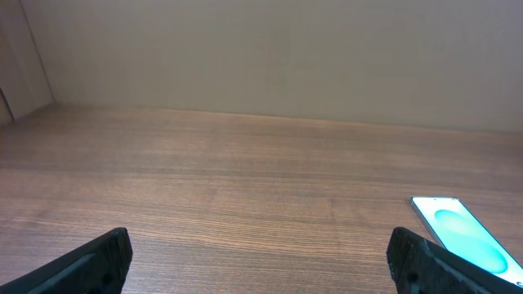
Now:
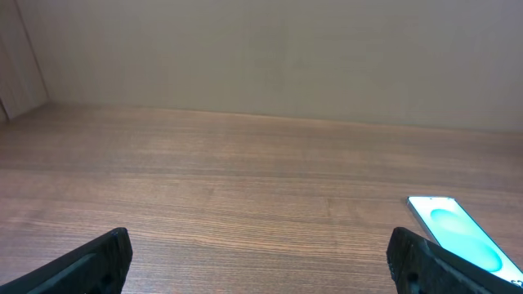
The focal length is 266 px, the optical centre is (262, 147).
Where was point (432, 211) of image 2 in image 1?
[436, 212]
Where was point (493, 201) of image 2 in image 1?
[498, 202]
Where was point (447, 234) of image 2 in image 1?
[451, 235]
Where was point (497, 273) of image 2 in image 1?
[501, 274]
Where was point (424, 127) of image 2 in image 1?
[428, 128]
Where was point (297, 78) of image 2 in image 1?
[299, 79]
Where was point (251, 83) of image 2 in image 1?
[254, 84]
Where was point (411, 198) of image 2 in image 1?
[415, 199]
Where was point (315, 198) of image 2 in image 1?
[318, 199]
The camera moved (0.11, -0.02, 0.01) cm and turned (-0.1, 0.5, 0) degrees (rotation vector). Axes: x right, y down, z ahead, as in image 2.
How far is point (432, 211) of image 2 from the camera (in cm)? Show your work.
Same point in image 1: (436, 212)
Lens distortion: small
Corrected for the turn = (436, 212) rotated by (0.1, -0.5, 0) degrees = (433, 211)
Disparity in x = 433 - 432 = 1 px, too small to triangulate
Depth ≈ 35.6 cm
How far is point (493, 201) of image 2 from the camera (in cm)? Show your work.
Same point in image 1: (498, 202)
Lens distortion: small
Corrected for the turn = (498, 202) rotated by (0.1, -0.5, 0) degrees = (494, 201)
Disparity in x = 494 - 493 = 1 px, too small to triangulate
Depth ≈ 39.5 cm
